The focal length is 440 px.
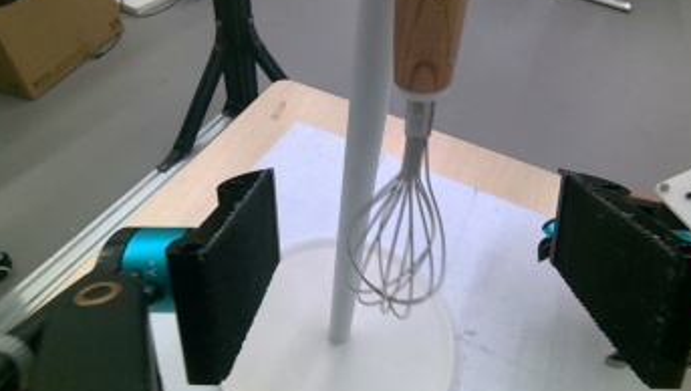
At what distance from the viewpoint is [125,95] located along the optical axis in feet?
5.071

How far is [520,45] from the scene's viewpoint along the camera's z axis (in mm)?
1958

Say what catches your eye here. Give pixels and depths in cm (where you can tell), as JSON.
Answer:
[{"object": "white pole", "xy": [361, 140], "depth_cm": 21.9}, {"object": "whisk", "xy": [405, 261]}]

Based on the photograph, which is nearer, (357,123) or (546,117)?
(357,123)

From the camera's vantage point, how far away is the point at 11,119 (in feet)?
4.675

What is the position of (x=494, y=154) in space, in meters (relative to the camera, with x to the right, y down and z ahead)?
(0.211, -0.058, 0.602)

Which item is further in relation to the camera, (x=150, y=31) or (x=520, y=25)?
(x=520, y=25)

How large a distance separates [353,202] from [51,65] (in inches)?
65.75

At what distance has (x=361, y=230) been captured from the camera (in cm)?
27.2

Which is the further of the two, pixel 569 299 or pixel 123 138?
pixel 123 138

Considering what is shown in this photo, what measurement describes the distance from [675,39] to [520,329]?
8.344ft

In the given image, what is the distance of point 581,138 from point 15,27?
1.906 m

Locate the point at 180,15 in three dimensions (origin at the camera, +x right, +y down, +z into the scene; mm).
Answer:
(-714, -785, 1917)

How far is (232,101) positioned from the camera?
4.766 ft

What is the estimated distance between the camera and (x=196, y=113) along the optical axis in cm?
131.9

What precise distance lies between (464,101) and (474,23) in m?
0.666

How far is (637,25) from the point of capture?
2.228m

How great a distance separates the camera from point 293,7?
6.644 ft
